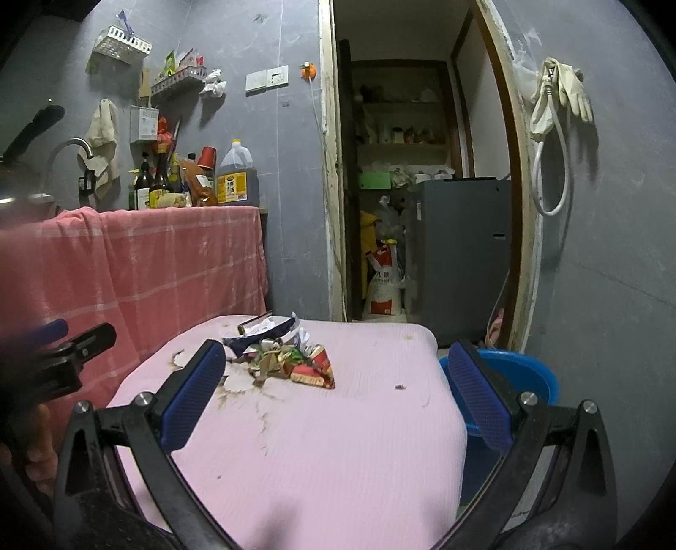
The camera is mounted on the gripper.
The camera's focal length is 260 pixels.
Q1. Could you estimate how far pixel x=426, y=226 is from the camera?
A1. 111.9 centimetres.

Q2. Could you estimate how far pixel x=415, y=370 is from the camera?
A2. 31.0 centimetres.

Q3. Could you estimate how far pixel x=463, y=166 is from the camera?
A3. 173.7 centimetres.

